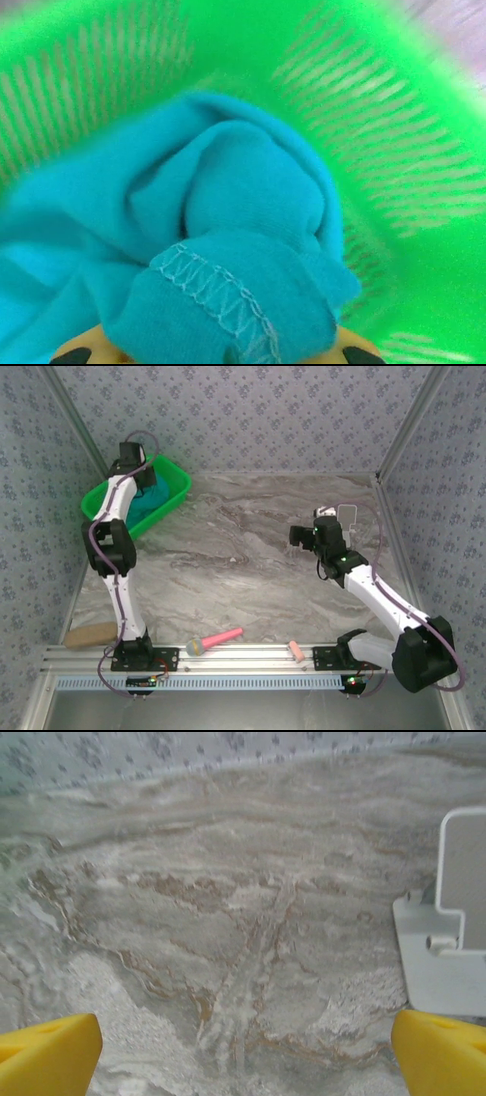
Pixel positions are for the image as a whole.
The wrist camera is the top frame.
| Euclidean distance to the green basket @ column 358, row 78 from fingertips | 0.149 meters |
